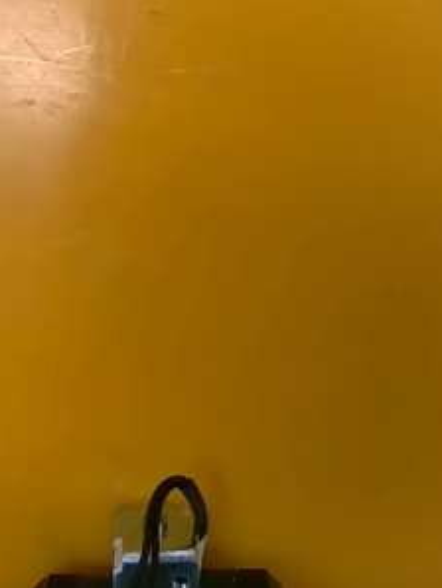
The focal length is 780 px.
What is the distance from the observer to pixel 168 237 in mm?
97

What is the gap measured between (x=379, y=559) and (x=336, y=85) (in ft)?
0.21

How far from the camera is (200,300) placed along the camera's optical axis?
0.324ft

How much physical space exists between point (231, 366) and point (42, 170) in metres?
0.03

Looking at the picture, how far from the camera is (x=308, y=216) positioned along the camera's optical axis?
9.7cm

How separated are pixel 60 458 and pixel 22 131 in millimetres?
42

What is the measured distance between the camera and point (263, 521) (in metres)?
0.11

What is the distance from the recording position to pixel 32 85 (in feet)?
0.30

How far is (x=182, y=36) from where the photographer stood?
92mm

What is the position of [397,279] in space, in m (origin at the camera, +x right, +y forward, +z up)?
(0.022, 0.100, 0.002)

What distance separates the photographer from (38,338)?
98 mm

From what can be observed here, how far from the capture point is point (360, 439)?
10.4 centimetres

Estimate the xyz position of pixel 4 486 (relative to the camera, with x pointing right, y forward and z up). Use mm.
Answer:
(-28, 102, -25)

